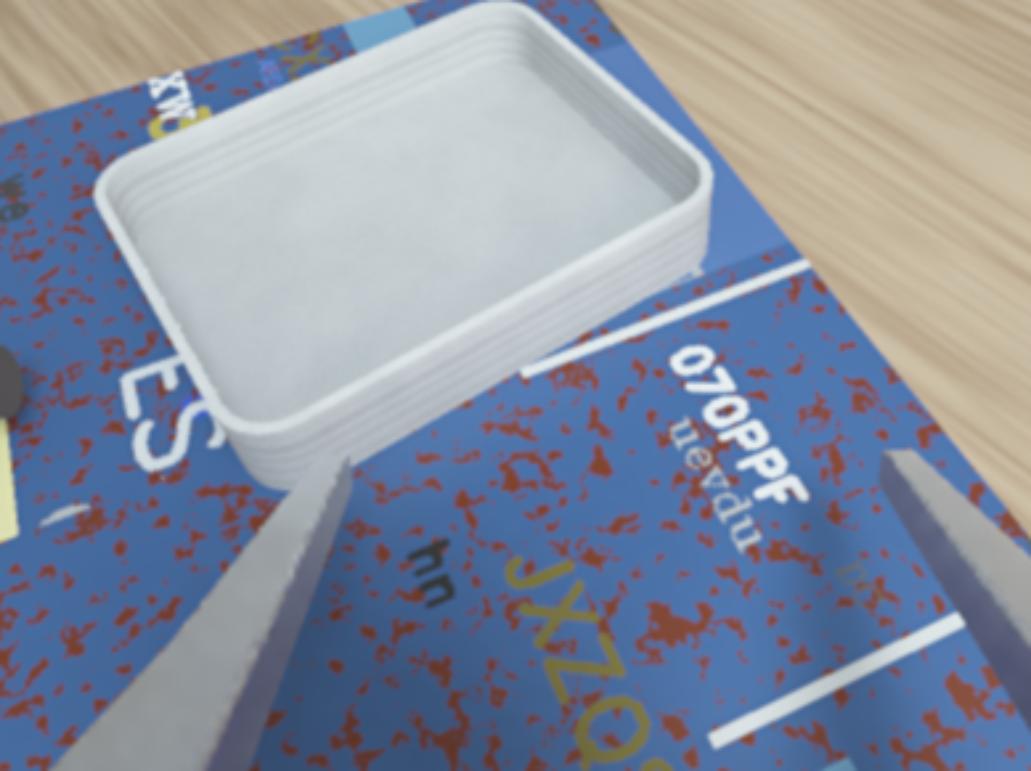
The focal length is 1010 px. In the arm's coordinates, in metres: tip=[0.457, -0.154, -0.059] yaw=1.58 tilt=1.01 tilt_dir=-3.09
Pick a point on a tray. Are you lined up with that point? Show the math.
Tray: pixel (404, 231)
Spot straight below the gripper: (620, 562)
Gap right in the image ~ -0.047 m
Gap up in the image ~ 0.084 m
Image right, in the arm's axes = (cos(yaw), sin(yaw)) = (cos(1.58), sin(1.58)) = (-0.009, 1.000)
Image up, in the arm's axes = (-sin(yaw), cos(yaw)) = (-1.000, -0.009)
Move = gap right * image right + gap up * image up = -0.047 * (-0.009, 1.000) + 0.084 * (-1.000, -0.009) = (-0.084, -0.048) m
New position = tip + move = (0.457, -0.154) + (-0.084, -0.048) = (0.373, -0.202) m
Distance to move = sqrt((-0.084)**2 + (-0.048)**2) = 0.097 m
Lined up (within 0.02 m)? 0.097 >= 0.02, so no
